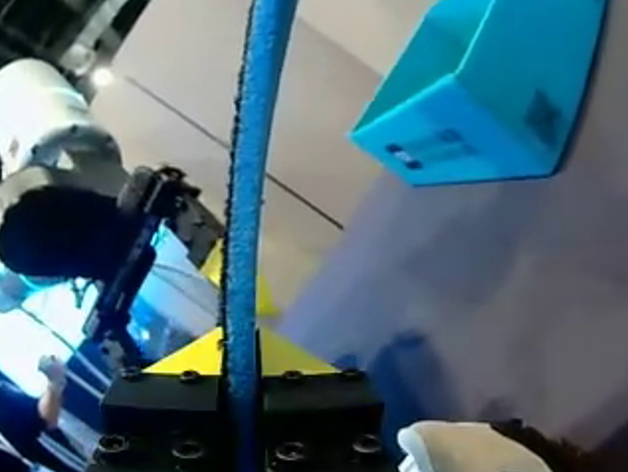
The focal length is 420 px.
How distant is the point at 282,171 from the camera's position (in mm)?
1880

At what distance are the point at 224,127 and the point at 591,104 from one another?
1.672 m

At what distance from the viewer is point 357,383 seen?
8.8cm

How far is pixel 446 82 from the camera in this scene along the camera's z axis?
341 millimetres

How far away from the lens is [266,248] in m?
1.995

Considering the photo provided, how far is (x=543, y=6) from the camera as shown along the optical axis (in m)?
0.340

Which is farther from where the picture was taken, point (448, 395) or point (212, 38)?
point (212, 38)

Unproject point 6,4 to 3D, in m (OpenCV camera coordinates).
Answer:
(-3.433, -2.562, 3.235)

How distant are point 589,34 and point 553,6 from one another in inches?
2.36

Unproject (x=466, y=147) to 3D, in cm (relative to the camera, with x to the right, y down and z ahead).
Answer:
(17.0, -9.1, 43.1)

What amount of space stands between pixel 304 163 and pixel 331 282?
1163mm

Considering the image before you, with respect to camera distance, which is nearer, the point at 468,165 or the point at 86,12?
the point at 468,165

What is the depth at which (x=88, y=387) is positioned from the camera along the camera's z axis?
5.390 ft

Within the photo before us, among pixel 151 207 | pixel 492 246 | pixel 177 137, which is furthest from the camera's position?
pixel 177 137

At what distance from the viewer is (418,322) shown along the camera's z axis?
44.0cm

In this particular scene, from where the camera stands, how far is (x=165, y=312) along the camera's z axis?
2.100 meters

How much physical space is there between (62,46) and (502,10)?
6006 mm
